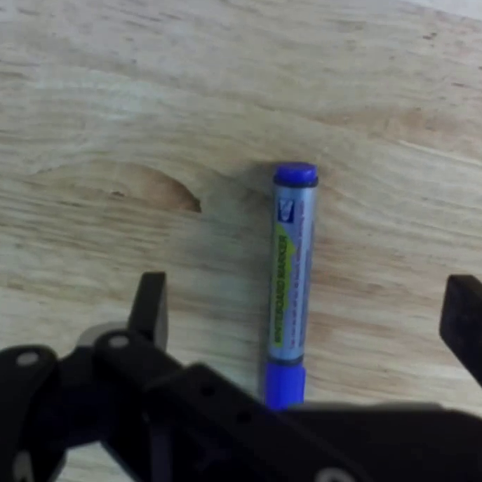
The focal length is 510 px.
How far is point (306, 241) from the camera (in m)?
0.222
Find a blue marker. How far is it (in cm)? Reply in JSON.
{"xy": [295, 174], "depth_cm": 21.2}
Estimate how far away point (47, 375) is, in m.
0.103
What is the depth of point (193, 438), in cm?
8.7
